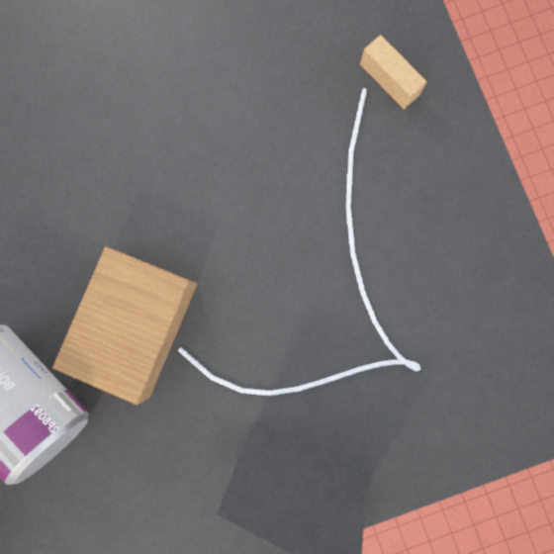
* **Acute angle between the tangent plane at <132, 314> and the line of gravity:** 90°
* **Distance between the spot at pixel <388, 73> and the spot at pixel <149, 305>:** 0.284 meters
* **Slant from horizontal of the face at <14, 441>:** 7°
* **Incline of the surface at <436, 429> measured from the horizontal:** 0°
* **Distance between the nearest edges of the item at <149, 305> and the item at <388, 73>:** 0.246 meters
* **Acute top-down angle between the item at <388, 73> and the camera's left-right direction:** 48°
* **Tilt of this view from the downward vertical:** 5°
